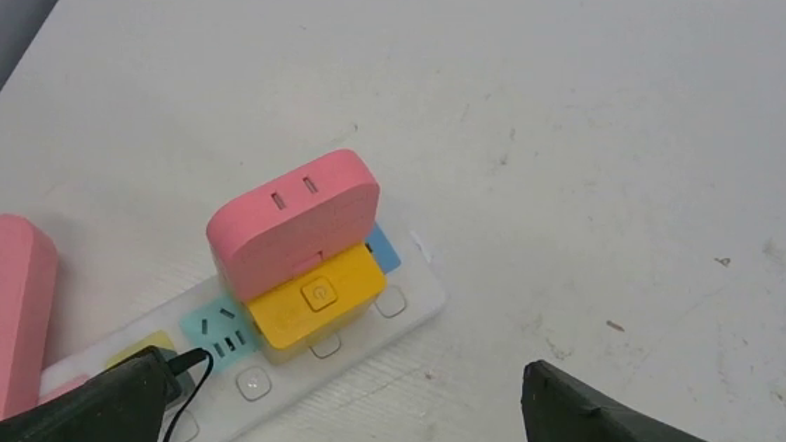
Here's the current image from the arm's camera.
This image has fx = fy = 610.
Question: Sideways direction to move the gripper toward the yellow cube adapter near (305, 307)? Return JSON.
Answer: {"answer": "left"}

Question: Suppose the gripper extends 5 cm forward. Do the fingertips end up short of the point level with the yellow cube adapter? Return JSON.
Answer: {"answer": true}

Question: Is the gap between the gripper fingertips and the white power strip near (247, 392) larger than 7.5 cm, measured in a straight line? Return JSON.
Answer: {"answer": true}

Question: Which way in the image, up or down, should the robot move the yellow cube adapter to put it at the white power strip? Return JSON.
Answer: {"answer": "down"}

